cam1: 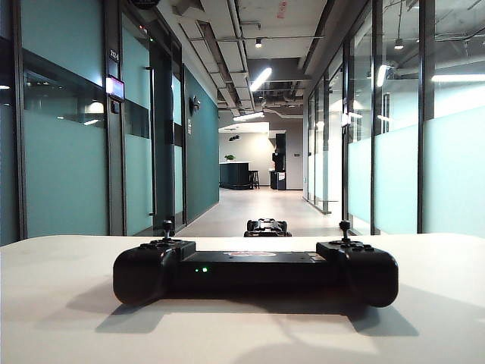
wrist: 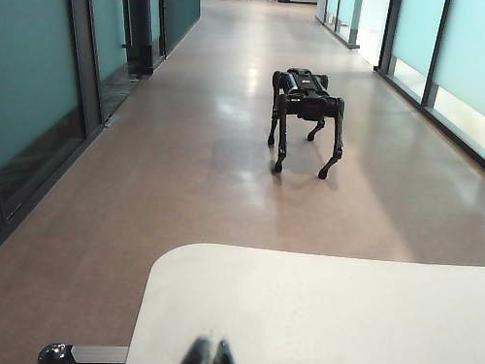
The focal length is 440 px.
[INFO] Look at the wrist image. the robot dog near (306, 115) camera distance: 6.8 ft
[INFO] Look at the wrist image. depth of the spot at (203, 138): 8.8 ft
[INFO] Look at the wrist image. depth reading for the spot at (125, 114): 9.9 ft
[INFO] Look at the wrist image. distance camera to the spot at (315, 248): 5.6 ft
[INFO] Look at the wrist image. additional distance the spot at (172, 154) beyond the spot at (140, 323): 7.0 ft
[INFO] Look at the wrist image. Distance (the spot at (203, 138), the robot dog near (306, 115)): 2.7 ft
